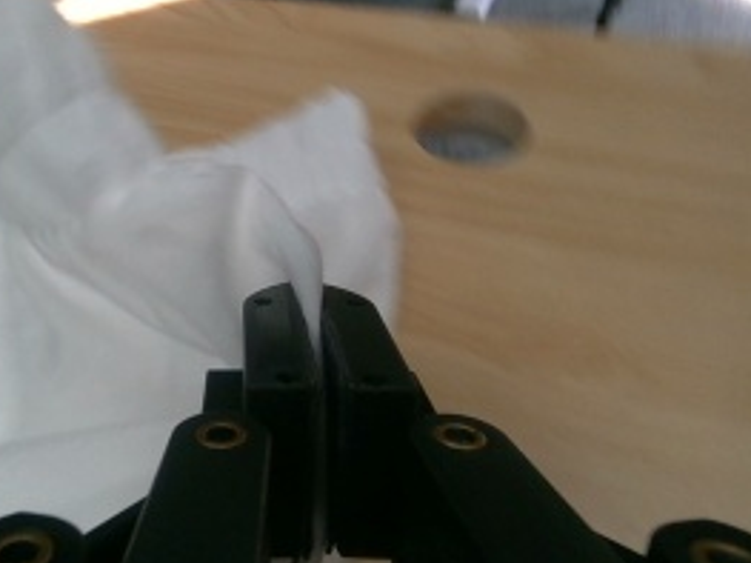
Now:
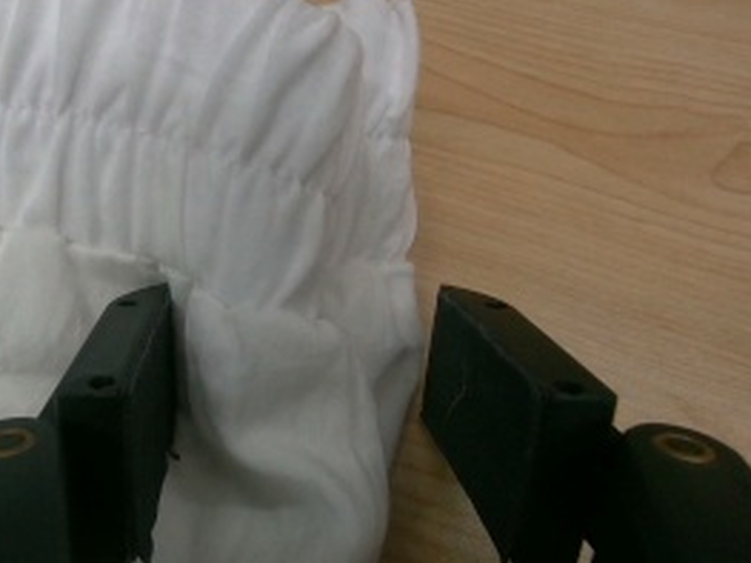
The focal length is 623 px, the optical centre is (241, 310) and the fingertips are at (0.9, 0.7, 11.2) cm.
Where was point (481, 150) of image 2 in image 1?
[428, 356]
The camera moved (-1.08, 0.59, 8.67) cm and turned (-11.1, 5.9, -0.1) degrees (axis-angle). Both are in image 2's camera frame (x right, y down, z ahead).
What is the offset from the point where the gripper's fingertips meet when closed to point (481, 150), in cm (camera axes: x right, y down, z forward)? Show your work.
In image 1: (428, 356)
Lens distortion: small
With the camera's turn undone = (428, 356) rotated by (11.1, -5.9, 0.1) degrees = (360, 235)
Parallax in x = 360 - 481 = -121 px
Pixels from centre = 360 - 241 = 119 px
Depth = (focal length * move right - pixels from centre * move ahead) / parallax = (623 * (-1.08) - 119 * 8.67) / (-121) = (-672.84 - 1031.73) / (-121) = -1704.57 / (-121) = 14.1 cm
Right of the camera = (x - centre x) * depth / focal length = (481 - 241) * 14.1 / 623 = 5.4 cm
Down from the camera = (y - centre y) * depth / focal length = (150 - 310) * 14.1 / 623 = -3.6 cm
Offset = (right, down, depth) - fingertips = (5.4, -3.6, 14.1) - (0.9, 0.7, 11.2) = (4.5, -4.3, 2.9) cm
Between the fingers? no
